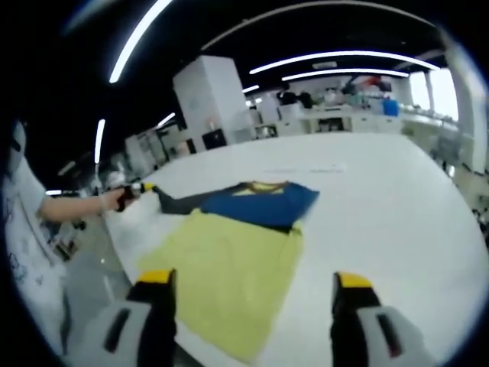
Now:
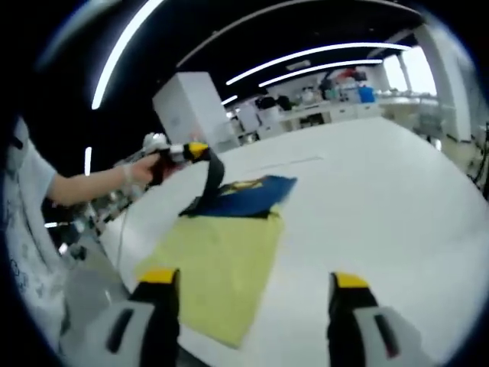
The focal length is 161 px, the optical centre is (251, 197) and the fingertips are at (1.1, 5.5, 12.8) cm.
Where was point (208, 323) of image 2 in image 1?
[218, 334]
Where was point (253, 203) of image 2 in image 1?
[272, 211]
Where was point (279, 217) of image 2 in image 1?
[300, 234]
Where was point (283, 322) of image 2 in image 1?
[296, 342]
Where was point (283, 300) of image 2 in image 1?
[298, 321]
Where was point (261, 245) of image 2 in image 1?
[280, 262]
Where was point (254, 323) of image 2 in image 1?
[268, 342]
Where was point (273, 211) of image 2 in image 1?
[295, 227]
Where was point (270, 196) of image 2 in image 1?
[291, 207]
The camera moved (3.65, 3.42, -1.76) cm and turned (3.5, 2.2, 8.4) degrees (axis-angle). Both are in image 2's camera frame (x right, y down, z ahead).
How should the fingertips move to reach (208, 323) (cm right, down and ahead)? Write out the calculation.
Match in image 1: (218, 334)
Lens distortion: too large to triangulate
Depth ≈ 16.5 cm
Right of the camera ≈ -6.0 cm
Down from the camera ≈ 17.2 cm
From the fingertips = (right, down, depth) - fingertips = (-6.0, 17.2, 16.5) - (1.1, 5.5, 12.8) = (-7.1, 11.7, 3.7) cm
If I closed now, would that point be between the fingertips? no
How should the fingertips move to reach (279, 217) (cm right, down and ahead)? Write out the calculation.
Match in image 1: (300, 234)
Lens distortion: too large to triangulate
Depth ≈ 30.3 cm
Right of the camera = (x - centre x) * depth / focal length = (279 - 251) * 30.3 / 161 = 5.3 cm
Down from the camera = (y - centre y) * depth / focal length = (217 - 197) * 30.3 / 161 = 3.8 cm
From the fingertips = (right, down, depth) - fingertips = (5.3, 3.8, 30.3) - (1.1, 5.5, 12.8) = (4.2, -1.7, 17.5) cm
If I closed now, would that point be between the fingertips? no
